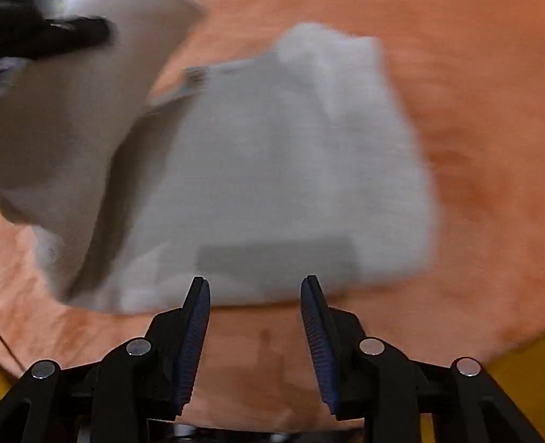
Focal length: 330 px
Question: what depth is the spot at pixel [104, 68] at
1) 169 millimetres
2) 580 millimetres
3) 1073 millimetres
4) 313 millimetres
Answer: 1) 169 millimetres

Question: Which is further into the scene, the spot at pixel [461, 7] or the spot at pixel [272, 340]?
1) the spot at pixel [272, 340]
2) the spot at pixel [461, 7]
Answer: 2) the spot at pixel [461, 7]

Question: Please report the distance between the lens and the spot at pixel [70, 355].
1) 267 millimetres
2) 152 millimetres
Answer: 1) 267 millimetres

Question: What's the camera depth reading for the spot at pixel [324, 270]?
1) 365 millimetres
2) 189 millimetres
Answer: 2) 189 millimetres

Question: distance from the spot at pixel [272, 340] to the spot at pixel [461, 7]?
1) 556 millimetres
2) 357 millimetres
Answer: 2) 357 millimetres

